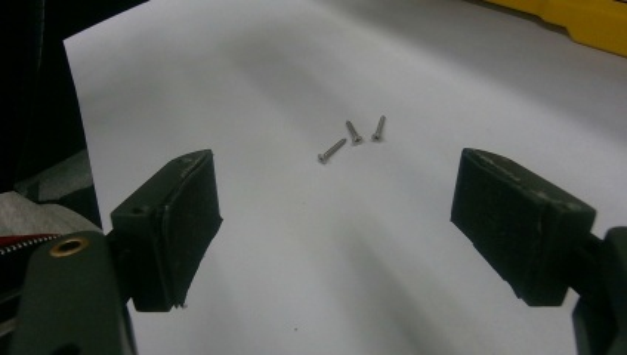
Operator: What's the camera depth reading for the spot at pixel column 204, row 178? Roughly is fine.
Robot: about 9 cm
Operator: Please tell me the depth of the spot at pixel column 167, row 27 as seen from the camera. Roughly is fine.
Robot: about 40 cm
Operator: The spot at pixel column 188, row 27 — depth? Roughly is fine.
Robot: about 39 cm
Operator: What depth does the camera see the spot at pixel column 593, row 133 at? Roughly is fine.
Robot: about 18 cm
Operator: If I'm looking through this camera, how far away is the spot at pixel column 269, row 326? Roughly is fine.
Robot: about 15 cm
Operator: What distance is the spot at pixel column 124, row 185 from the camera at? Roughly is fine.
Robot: about 24 cm
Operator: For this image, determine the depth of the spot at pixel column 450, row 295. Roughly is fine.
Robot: about 14 cm
